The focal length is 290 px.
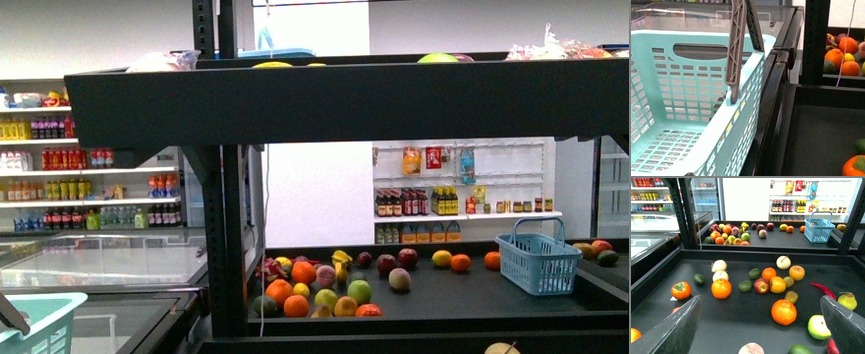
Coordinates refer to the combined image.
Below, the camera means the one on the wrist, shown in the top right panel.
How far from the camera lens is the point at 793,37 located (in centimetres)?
118.8

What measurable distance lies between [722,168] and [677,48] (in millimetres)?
303

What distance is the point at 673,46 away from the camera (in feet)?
1.856

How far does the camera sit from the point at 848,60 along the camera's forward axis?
1271 millimetres

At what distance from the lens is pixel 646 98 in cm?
58.6

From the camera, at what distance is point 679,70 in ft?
1.878

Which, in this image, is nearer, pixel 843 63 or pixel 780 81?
pixel 780 81

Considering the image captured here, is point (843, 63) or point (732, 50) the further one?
point (843, 63)

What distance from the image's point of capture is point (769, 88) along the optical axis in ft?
2.479

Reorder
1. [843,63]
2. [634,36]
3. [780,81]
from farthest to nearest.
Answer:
[843,63] > [780,81] > [634,36]

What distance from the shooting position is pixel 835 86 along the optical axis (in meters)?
1.021

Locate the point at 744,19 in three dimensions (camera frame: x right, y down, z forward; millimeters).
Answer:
(-3, -67, 302)

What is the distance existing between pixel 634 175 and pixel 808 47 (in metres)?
0.813

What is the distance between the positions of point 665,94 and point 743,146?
228mm

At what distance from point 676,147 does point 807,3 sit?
589 millimetres

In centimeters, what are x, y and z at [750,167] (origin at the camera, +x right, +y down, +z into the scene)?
(0.4, 13.0, 47.4)

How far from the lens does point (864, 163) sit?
1.990ft

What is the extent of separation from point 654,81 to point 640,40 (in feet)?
0.251

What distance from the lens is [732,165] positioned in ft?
1.271

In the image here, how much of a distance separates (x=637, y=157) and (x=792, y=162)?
14.35 inches

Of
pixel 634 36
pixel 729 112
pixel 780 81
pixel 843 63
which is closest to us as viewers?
pixel 729 112

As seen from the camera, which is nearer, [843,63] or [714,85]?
[714,85]

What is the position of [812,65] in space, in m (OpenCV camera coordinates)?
(0.216, -0.073, 0.965)
